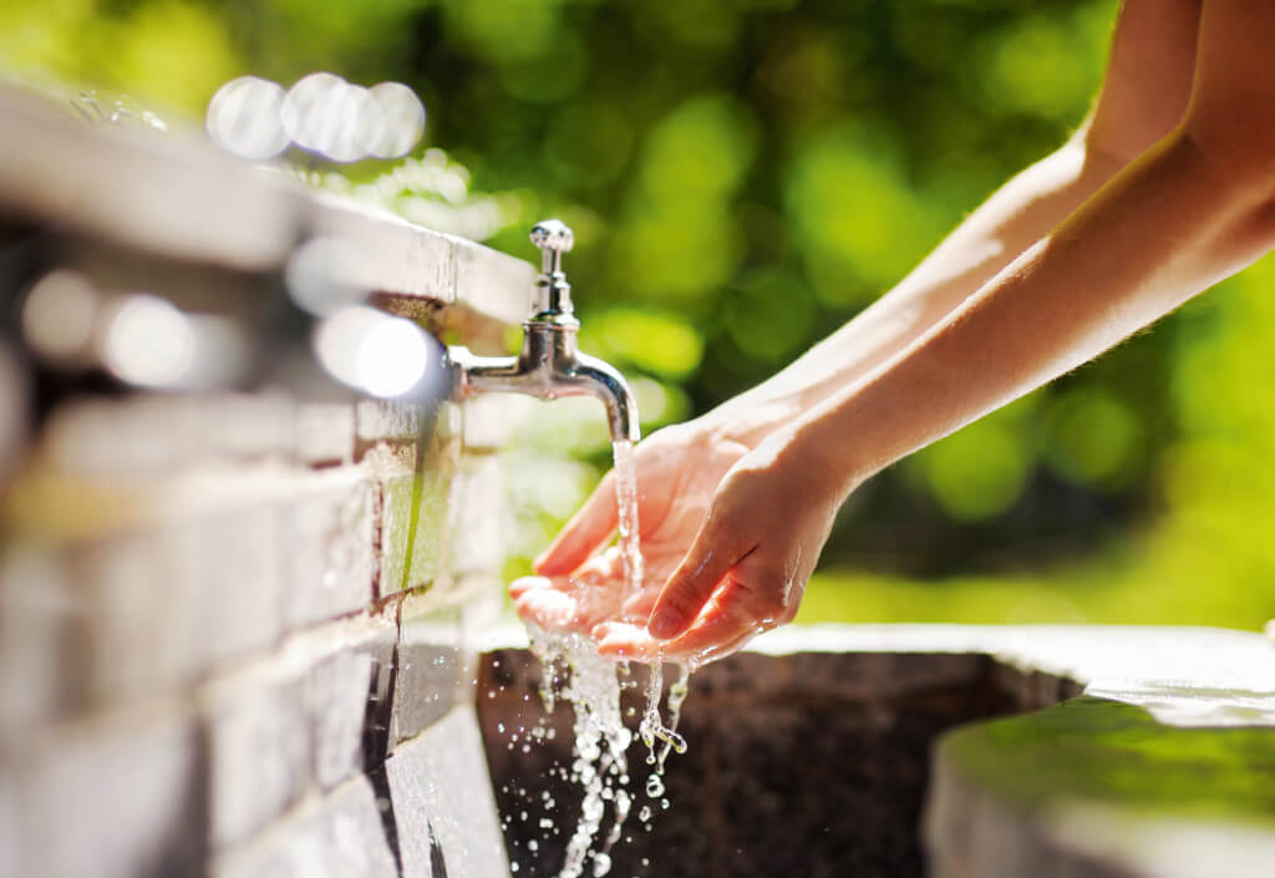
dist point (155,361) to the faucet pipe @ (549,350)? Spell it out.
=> Eleven inches
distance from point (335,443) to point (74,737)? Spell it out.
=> Eight inches
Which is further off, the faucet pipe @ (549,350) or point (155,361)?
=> The faucet pipe @ (549,350)
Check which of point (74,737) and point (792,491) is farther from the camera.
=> Point (792,491)
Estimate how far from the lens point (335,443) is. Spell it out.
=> Twenty-nine inches
